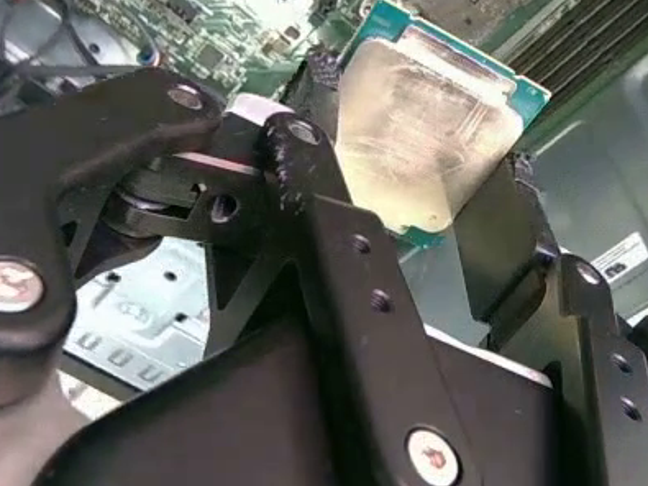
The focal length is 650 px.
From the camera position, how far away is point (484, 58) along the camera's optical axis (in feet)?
0.45

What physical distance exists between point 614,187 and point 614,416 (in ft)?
0.76

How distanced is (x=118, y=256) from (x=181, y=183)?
0.047 ft

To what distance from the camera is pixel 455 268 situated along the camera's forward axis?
35.5 centimetres

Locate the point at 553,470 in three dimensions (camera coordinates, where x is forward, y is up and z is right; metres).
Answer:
(0.079, -0.027, 0.028)

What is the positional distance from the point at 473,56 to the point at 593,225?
17.5 cm

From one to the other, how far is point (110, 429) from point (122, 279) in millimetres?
279

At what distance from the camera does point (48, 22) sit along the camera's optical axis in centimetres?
33.0

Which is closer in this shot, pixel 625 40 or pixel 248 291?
pixel 248 291

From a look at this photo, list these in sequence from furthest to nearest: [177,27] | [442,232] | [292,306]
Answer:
[177,27]
[442,232]
[292,306]

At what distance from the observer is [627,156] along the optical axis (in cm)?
28.9

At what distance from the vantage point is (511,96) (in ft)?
0.45

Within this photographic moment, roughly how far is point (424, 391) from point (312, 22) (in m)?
0.28

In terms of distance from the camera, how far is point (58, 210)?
7.5 centimetres

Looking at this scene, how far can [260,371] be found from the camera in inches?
2.84

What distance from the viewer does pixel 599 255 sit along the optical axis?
0.27m

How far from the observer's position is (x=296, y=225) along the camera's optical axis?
91mm

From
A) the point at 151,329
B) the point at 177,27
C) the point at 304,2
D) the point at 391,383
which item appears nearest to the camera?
the point at 391,383

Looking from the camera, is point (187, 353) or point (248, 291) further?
point (187, 353)

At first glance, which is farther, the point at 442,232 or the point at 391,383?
the point at 442,232

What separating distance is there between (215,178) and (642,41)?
0.932ft

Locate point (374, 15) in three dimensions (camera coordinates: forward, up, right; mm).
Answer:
(130, 47, 10)

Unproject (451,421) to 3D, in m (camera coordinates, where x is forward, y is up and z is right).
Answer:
(0.068, -0.018, 0.013)
